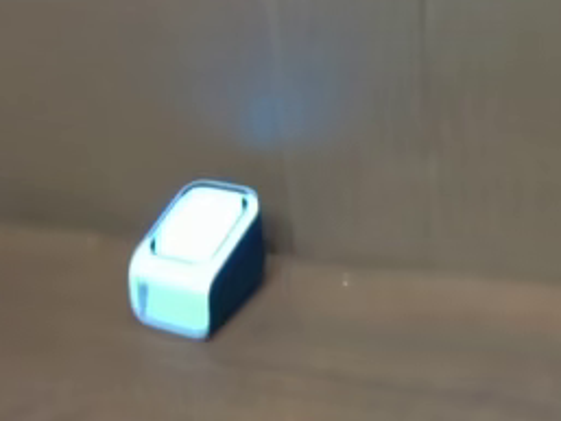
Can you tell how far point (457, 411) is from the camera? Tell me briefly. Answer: 512 mm from the camera.
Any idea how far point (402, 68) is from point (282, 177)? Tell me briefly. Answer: Roughly 174 mm.
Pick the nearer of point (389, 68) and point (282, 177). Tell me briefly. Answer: Closer: point (389, 68)
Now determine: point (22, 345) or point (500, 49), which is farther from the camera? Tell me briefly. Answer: Point (22, 345) is further away.
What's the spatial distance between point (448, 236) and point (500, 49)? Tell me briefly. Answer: About 189 mm.
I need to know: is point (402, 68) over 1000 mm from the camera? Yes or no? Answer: no
